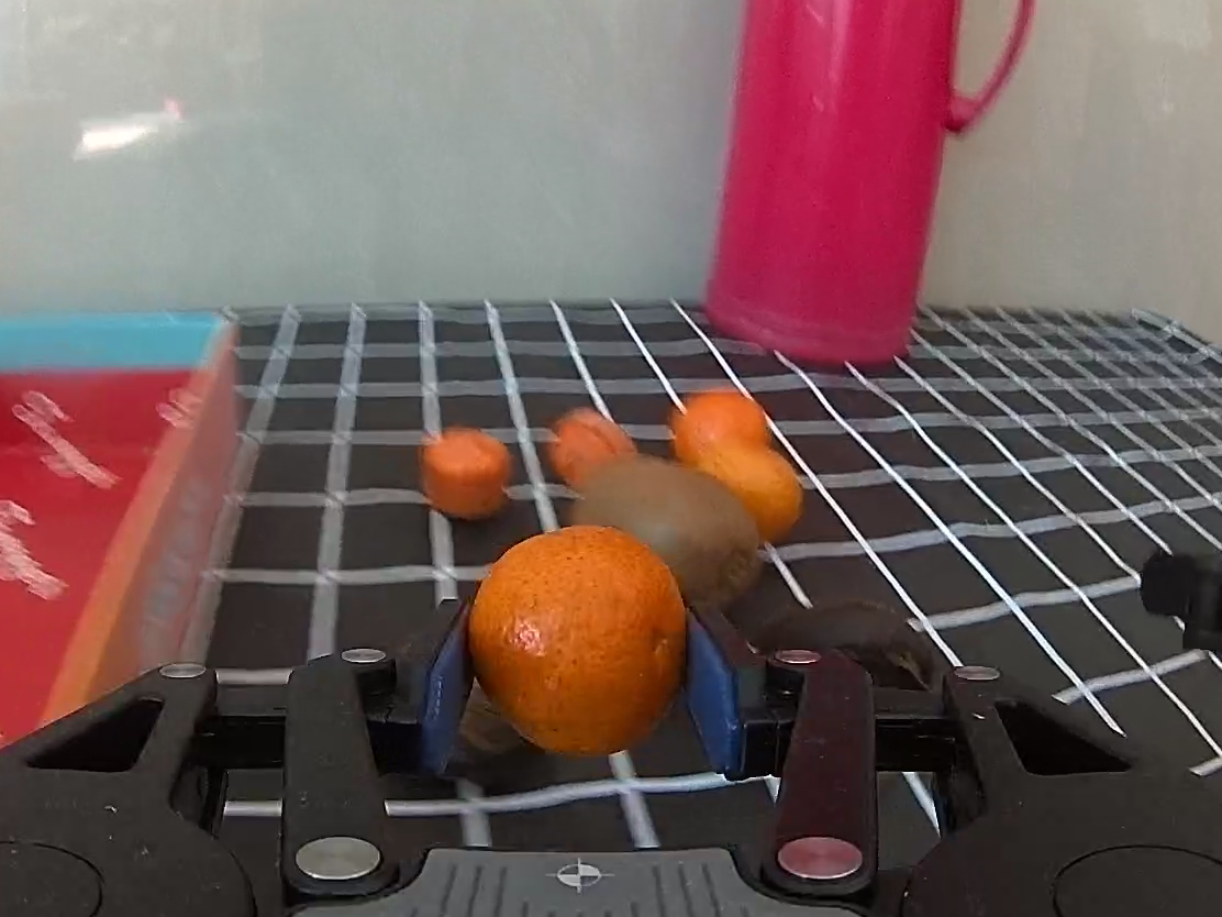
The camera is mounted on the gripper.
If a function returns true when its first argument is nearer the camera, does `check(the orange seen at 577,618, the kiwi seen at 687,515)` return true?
yes
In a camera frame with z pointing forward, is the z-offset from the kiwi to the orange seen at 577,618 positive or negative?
negative
